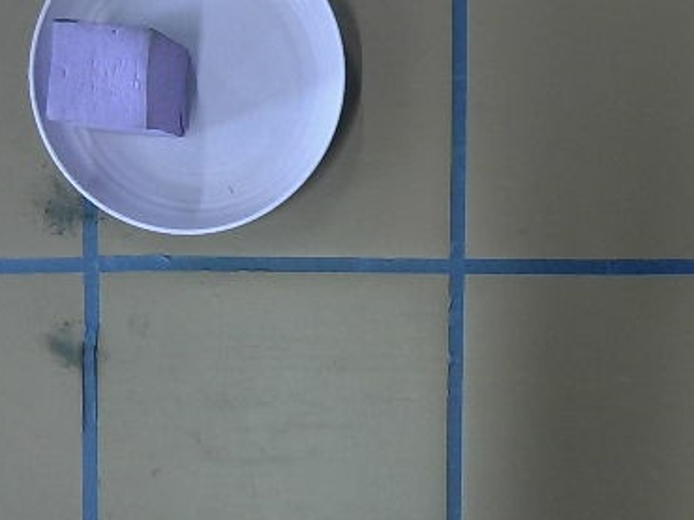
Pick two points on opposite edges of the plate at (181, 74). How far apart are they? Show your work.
Physical size ≈ 19.7 cm
Opposite edges: (29, 74), (344, 74)
Size in the image = 344 − 29 = 315 px
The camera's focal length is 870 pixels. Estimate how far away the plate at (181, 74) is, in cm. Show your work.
Depth = focal length × physical size ÷ size in the image = 870 × 19.7 ÷ 315 = 54.4 cm
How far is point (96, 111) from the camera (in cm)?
50.5
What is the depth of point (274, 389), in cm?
56.8
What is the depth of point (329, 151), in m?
0.563
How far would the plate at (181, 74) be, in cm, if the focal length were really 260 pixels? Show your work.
Depth = focal length × physical size ÷ size in the image = 260 × 19.7 ÷ 315 = 16.3 cm
